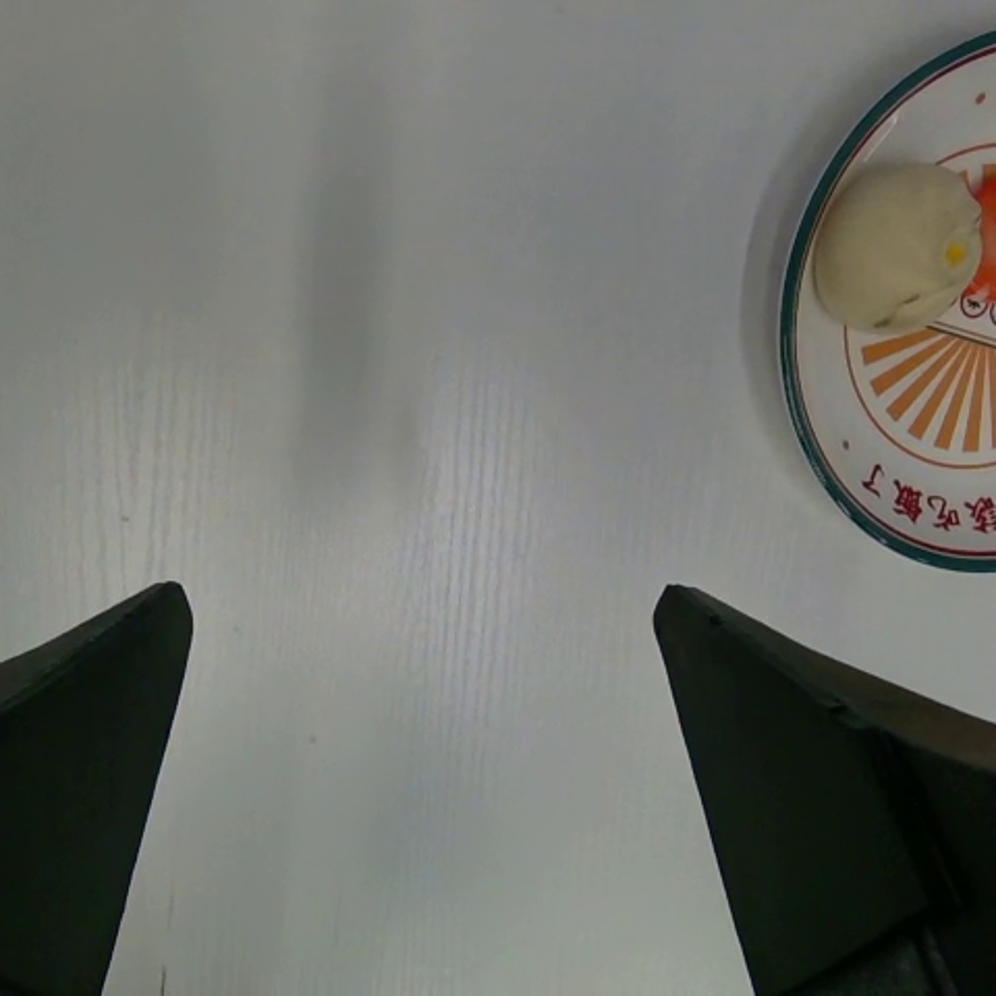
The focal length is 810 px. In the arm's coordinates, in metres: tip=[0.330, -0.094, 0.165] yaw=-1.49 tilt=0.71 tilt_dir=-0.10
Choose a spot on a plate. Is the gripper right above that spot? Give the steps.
Plate: pixel (949, 434)
Going straight down, the gripper lands at: (369, 487)
Error right in the image: about 0.234 m
Error up in the image: about 0.022 m
Image right, in the arm's axes = (cos(yaw), sin(yaw)) = (cos(-1.49), sin(-1.49)) = (0.081, -0.997)
Image up, in the arm's axes = (-sin(yaw), cos(yaw)) = (0.997, 0.081)
Move = error right * image right + error up * image up = 0.234 * (0.081, -0.997) + 0.022 * (0.997, 0.081) = (0.041, -0.232) m
New position = tip + move = (0.330, -0.094) + (0.041, -0.232) = (0.371, -0.326) m
Distance to move = sqrt(0.041^2 + (-0.232)^2) = 0.236 m
Lined up (within 0.02 m)? 0.236 >= 0.02, so no
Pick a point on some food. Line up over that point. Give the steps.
Food: pixel (899, 233)
Going straight down, the gripper lands at: (369, 487)
Error right in the image: about 0.172 m
Error up in the image: about 0.091 m
Image right, in the arm's axes = (cos(yaw), sin(yaw)) = (cos(-1.49), sin(-1.49)) = (0.081, -0.997)
Image up, in the arm's axes = (-sin(yaw), cos(yaw)) = (0.997, 0.081)
Move = error right * image right + error up * image up = 0.172 * (0.081, -0.997) + 0.091 * (0.997, 0.081) = (0.105, -0.164) m
New position = tip + move = (0.330, -0.094) + (0.105, -0.164) = (0.435, -0.258) m
Distance to move = sqrt(0.105^2 + (-0.164)^2) = 0.195 m
Already lined up (within 0.02 m)? 0.195 >= 0.02, so no
